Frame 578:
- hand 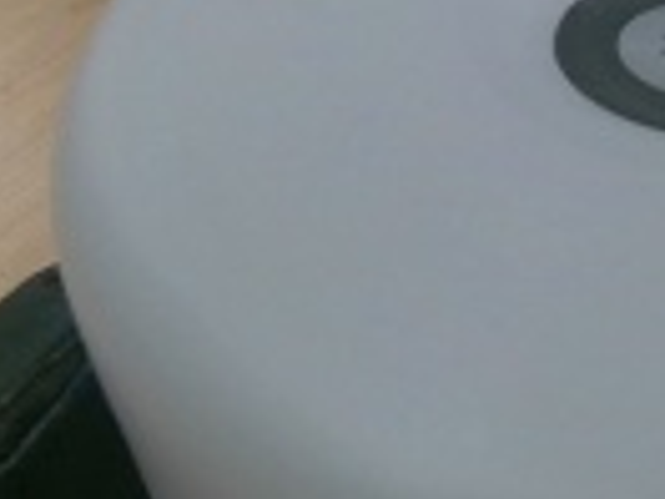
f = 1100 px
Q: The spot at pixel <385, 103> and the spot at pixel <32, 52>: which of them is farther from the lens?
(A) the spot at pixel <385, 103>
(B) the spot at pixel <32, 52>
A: B
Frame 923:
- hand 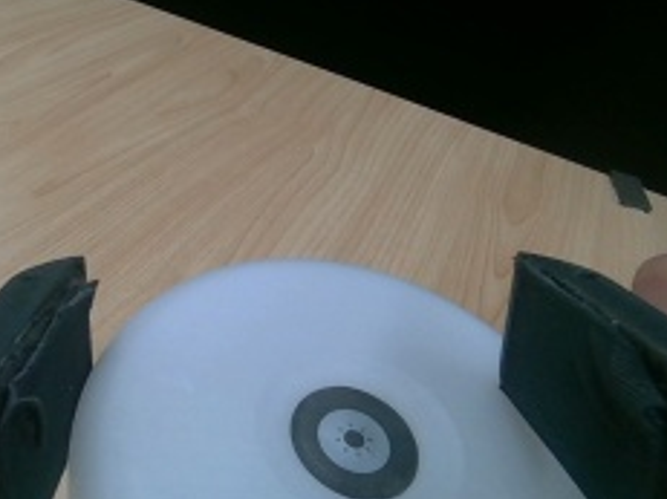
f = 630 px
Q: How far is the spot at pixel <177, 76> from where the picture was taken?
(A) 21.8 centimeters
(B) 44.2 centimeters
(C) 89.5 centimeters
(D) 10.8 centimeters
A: B
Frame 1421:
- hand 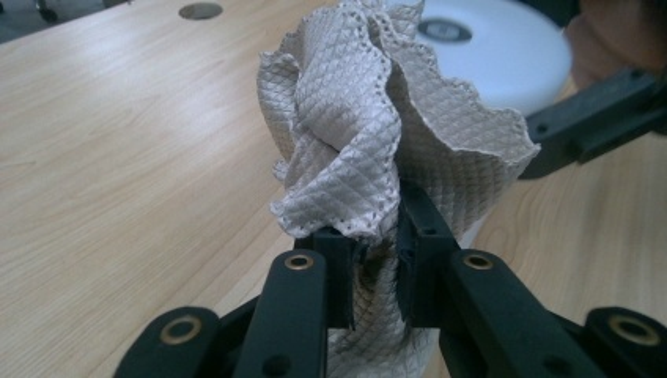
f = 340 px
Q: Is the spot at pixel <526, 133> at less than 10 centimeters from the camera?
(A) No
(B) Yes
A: B
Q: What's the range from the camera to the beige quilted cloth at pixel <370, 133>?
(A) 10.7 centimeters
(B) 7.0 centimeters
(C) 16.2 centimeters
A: B
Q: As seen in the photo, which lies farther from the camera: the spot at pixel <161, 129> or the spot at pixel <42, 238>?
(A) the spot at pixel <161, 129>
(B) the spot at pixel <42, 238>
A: A
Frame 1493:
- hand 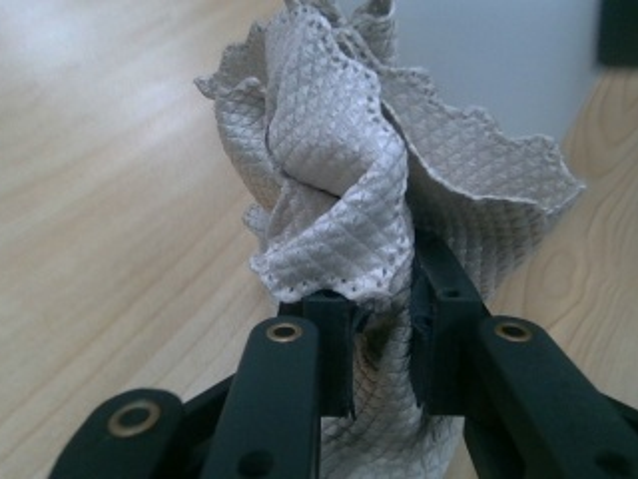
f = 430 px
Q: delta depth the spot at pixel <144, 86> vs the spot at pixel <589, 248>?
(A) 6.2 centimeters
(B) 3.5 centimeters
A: A
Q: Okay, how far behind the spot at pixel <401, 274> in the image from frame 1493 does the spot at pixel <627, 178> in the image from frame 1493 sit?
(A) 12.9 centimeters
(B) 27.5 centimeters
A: A
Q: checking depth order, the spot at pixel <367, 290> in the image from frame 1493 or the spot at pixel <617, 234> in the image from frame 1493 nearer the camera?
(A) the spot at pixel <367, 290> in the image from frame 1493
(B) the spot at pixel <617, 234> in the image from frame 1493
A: A
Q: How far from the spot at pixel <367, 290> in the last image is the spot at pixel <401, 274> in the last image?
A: 0.7 centimeters.
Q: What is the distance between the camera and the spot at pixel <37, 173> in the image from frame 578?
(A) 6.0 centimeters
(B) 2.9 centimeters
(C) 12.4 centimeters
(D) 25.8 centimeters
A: D
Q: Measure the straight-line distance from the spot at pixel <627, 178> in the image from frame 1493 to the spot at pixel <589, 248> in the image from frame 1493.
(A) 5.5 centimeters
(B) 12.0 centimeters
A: A
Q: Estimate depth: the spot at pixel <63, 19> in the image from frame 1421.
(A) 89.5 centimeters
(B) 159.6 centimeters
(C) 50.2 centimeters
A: B
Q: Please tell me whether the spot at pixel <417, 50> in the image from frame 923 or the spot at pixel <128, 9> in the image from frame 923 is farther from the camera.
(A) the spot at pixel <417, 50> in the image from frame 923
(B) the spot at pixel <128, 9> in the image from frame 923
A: A
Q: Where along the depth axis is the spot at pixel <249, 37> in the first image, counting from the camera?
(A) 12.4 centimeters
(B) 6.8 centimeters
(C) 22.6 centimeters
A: B
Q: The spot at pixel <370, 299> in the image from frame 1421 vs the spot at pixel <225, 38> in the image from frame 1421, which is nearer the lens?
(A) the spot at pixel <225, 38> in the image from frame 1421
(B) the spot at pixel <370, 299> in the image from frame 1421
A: B
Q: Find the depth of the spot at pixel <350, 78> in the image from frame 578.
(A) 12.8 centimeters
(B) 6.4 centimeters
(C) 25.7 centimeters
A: B
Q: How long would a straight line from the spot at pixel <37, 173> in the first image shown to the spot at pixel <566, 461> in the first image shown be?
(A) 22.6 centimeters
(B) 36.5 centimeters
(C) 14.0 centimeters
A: A
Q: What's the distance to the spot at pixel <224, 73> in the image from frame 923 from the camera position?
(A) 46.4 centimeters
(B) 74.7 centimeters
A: A
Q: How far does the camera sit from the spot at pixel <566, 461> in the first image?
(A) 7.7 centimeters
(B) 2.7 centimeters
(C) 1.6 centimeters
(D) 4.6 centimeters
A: D
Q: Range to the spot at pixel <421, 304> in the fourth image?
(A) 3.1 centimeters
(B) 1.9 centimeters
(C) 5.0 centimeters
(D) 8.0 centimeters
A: D
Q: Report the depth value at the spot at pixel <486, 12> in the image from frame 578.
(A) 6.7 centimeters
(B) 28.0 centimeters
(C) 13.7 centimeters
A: A
